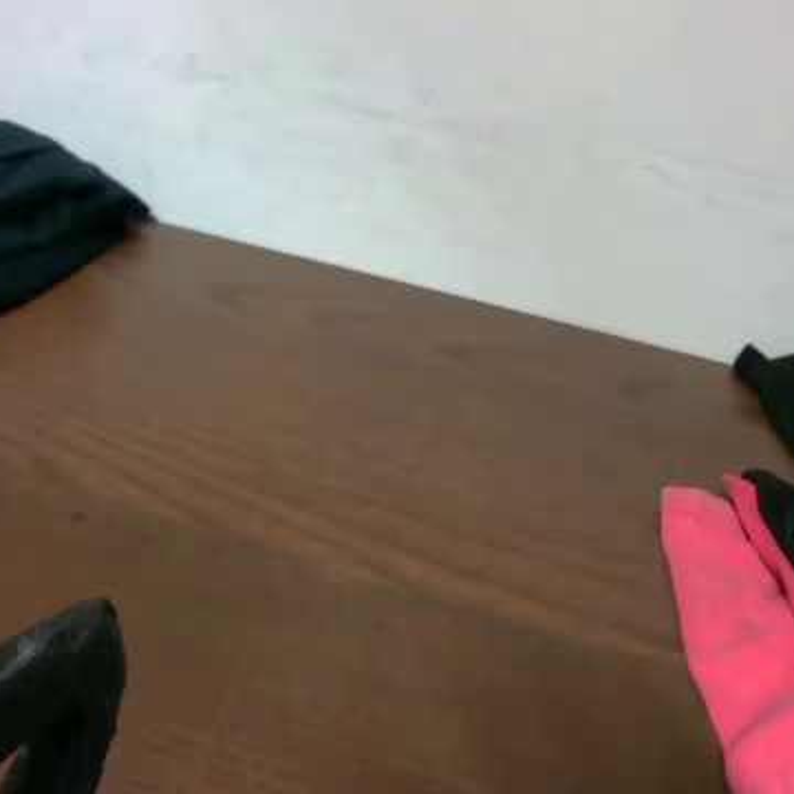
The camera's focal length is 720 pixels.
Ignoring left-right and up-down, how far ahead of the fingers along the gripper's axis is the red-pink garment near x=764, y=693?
Approximately 150mm
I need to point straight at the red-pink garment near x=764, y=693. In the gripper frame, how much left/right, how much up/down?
123mm to the right and 169mm down
